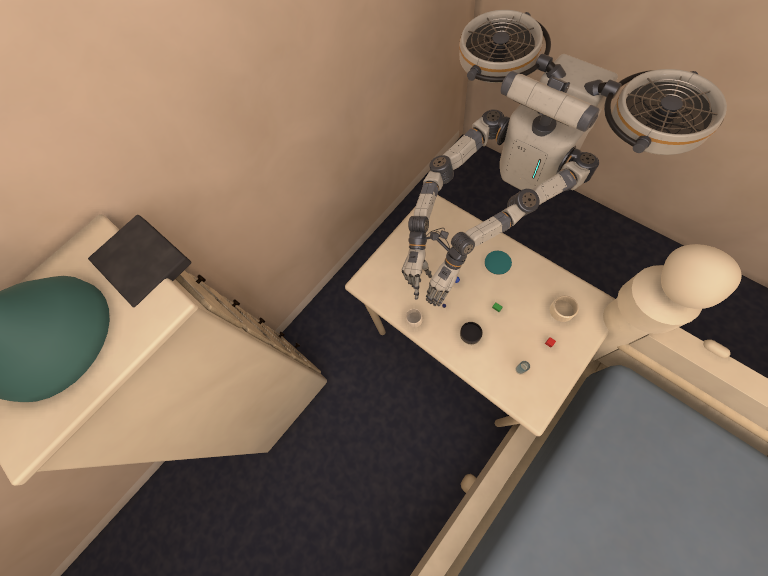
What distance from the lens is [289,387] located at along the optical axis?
177.3 cm

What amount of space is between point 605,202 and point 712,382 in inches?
57.56

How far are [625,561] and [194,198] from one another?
1.893 metres

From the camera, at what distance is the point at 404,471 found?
196.2 cm

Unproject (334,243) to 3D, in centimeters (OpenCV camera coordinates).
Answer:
(-30.1, -27.0, 222.5)

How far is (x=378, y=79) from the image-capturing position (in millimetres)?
1692

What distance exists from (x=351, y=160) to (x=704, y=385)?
174.4 cm

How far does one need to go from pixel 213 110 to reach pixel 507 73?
1002 mm

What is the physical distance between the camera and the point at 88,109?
918mm

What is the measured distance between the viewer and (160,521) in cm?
201.8

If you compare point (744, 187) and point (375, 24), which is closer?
point (375, 24)

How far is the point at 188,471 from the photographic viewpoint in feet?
6.887

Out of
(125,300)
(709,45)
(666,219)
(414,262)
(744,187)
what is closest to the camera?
(125,300)

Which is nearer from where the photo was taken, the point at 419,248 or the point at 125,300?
the point at 125,300

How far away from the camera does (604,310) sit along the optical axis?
55.30 inches

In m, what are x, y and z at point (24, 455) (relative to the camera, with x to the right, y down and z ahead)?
(-0.815, 0.380, 0.831)

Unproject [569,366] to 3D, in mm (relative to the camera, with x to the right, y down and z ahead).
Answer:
(682, 289, 1348)

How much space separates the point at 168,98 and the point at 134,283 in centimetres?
53.7

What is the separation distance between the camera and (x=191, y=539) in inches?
77.38

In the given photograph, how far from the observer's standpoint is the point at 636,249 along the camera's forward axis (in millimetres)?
2268

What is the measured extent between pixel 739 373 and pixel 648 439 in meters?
0.360

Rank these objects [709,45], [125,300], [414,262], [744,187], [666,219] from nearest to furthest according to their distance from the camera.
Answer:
[125,300], [414,262], [709,45], [744,187], [666,219]

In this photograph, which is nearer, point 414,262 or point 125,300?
point 125,300
